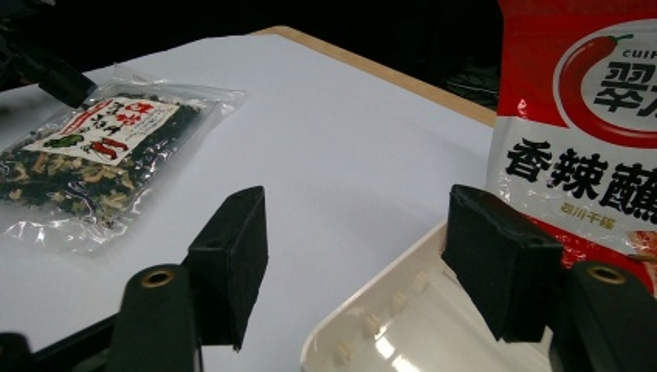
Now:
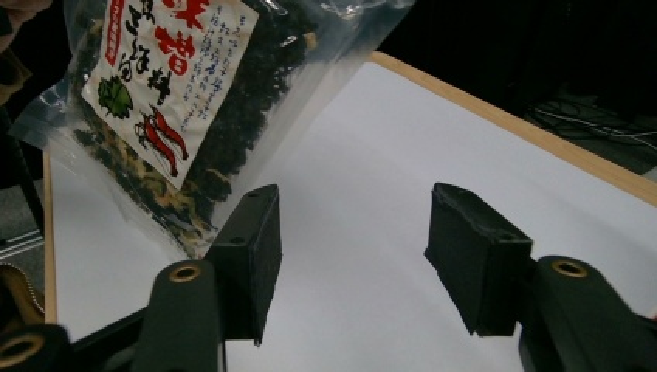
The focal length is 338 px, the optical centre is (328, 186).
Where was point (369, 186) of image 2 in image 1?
[269, 140]
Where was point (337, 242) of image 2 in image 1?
[237, 189]
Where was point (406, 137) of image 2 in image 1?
[305, 96]
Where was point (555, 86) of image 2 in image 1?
[462, 60]
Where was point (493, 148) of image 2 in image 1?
[382, 99]
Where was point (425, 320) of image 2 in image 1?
[316, 239]
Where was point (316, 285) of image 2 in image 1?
hidden
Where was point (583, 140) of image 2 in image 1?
[488, 106]
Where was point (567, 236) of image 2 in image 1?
[438, 162]
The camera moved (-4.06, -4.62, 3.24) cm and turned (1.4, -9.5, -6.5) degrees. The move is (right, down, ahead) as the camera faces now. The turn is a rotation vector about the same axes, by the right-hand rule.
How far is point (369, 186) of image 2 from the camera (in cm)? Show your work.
Same point in image 1: (269, 140)
Lens distortion: small
Corrected for the turn = (269, 140) rotated by (-1.4, 9.5, 6.5) degrees = (331, 146)
Disparity in y = 146 − 186 = -40 px
Pixels from centre = 146 − 186 = -40 px
Depth = (focal length × move down − pixels from centre × move ahead) / disparity = (338 × (-4.62) − (-40) × 3.24) / (-40) = (-1561.56 − (-129.6)) / (-40) = -1431.96 / (-40) = 35.8 cm
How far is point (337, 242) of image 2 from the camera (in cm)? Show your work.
Same point in image 1: (237, 189)
Lens distortion: small
Corrected for the turn = (237, 189) rotated by (-1.4, 9.5, 6.5) degrees = (295, 190)
Disparity in y = 190 − 242 = -52 px
Pixels from centre = 190 − 186 = 4 px
Depth = (focal length × move down − pixels from centre × move ahead) / disparity = (338 × (-4.62) − 4 × 3.24) / (-52) = (-1561.56 − 12.96) / (-52) = -1574.52 / (-52) = 30.3 cm
